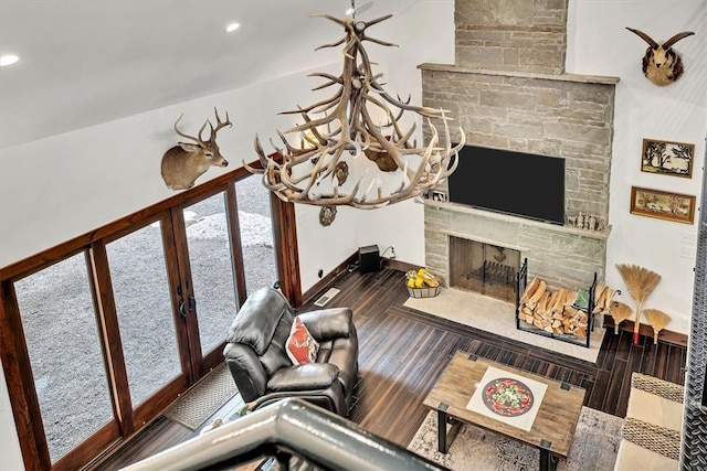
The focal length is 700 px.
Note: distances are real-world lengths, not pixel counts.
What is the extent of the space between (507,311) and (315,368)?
10.4 feet

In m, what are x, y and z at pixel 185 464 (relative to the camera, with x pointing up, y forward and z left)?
(-0.25, 0.75, 0.18)

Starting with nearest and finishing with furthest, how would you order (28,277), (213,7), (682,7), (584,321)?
(213,7) → (28,277) → (682,7) → (584,321)

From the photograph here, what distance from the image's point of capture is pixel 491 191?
8211 millimetres

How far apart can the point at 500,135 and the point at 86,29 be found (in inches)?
203

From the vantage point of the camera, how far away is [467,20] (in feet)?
25.0

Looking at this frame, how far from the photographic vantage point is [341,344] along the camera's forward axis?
22.6 feet

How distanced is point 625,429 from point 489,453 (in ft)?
3.99

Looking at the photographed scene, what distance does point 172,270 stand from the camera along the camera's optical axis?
679 centimetres

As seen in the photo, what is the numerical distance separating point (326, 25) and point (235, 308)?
3.22m

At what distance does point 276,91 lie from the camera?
758 cm

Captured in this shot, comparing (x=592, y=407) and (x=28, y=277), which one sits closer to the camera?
(x=28, y=277)

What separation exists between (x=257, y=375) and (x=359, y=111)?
2937mm

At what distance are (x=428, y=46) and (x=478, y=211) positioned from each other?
2014 millimetres

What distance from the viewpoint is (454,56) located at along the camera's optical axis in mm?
7922

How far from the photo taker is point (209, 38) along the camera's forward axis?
5008 mm

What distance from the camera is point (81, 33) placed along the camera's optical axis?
379 cm

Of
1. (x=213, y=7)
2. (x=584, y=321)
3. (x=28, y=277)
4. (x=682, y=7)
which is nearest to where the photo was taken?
(x=213, y=7)

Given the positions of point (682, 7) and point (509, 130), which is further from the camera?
point (509, 130)

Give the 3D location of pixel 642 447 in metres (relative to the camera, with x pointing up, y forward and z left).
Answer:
(-1.62, 5.34, -2.20)

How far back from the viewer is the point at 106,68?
4.59m

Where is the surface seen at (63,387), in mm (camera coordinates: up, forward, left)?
(-1318, 6062, 2507)

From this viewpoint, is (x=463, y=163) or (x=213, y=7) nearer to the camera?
(x=213, y=7)
